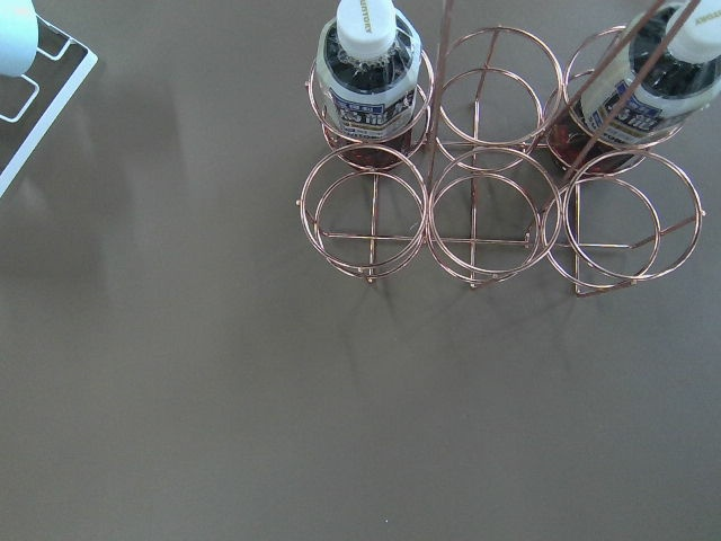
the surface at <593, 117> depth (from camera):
0.340 m
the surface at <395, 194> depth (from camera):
0.468 m
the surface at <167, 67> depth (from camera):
0.500 m
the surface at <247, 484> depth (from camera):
0.444 m
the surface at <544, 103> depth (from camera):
0.467 m
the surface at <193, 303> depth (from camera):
0.468 m
